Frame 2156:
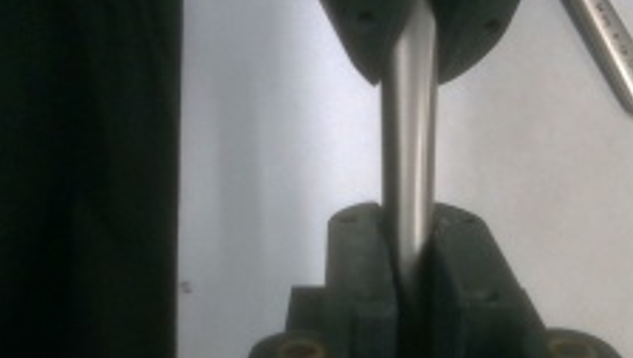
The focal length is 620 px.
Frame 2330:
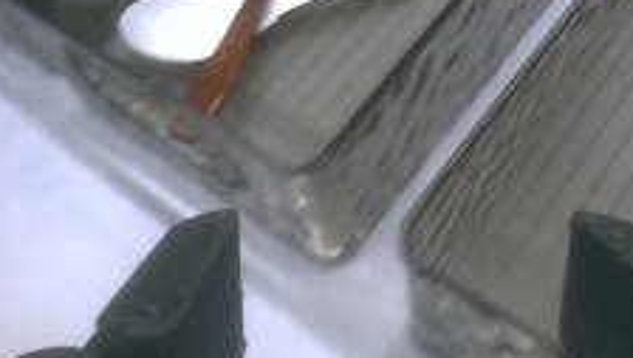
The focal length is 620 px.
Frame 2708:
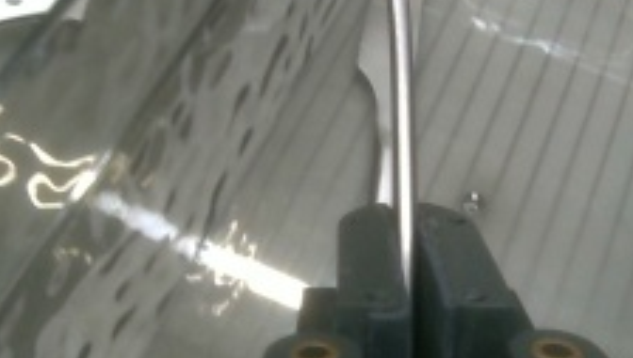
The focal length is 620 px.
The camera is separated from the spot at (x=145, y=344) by 18.6 cm.
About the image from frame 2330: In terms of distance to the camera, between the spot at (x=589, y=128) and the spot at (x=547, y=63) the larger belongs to the spot at (x=589, y=128).
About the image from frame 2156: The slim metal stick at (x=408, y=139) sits 8.3 cm from the camera.
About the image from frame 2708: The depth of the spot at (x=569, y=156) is 21.0 cm.
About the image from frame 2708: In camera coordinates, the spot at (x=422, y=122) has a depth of 21.7 cm.
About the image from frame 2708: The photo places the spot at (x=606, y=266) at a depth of 19.3 cm.
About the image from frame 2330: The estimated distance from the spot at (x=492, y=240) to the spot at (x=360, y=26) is 12.1 cm.
